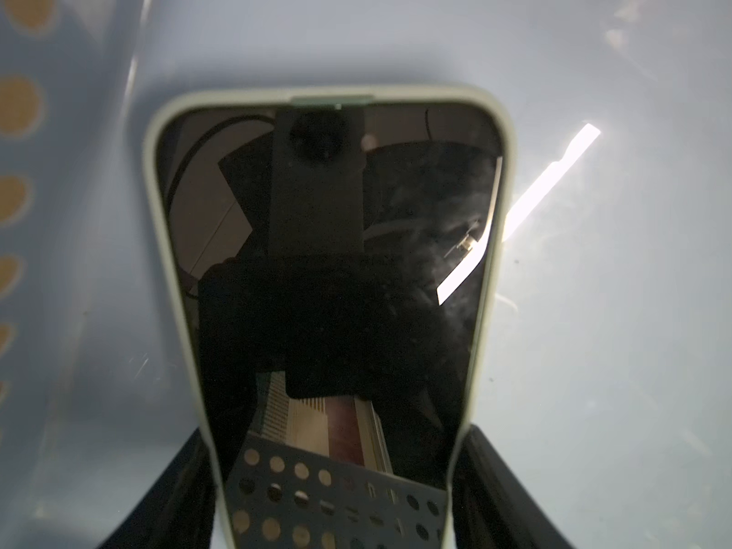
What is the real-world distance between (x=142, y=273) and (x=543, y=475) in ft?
0.452

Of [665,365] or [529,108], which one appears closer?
[529,108]

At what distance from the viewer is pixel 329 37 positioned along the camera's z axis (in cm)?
5.8

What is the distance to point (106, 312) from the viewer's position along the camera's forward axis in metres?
0.072

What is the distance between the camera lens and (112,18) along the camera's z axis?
5.0 cm

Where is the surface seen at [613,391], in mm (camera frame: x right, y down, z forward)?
(74, 33, 102)

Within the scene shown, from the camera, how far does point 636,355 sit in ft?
0.320

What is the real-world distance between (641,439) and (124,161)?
16.7 centimetres

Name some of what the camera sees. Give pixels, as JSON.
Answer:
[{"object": "pale-cased phone", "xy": [330, 284]}]

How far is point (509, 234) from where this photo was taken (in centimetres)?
8.0

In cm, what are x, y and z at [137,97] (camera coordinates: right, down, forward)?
(-4.6, -3.3, 5.6)

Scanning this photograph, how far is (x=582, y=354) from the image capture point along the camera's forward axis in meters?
0.095

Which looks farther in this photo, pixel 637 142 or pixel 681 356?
pixel 681 356

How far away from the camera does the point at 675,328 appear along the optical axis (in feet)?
0.314

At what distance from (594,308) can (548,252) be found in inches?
0.87

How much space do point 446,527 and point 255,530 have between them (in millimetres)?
49

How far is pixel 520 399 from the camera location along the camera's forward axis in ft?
0.323

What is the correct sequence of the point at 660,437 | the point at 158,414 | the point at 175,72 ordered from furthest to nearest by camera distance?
the point at 660,437
the point at 158,414
the point at 175,72
